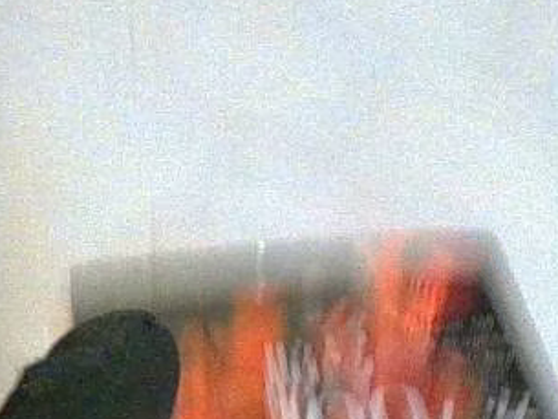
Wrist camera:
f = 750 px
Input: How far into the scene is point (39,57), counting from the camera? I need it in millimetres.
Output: Around 341 millimetres.
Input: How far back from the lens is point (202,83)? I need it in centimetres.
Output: Its depth is about 35 centimetres.
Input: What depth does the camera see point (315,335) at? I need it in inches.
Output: It's roughly 10 inches from the lens.
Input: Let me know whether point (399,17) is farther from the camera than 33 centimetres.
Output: Yep.
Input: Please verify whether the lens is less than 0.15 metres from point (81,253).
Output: Nope.
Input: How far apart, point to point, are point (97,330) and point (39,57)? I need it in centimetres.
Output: Best guess: 27 centimetres.
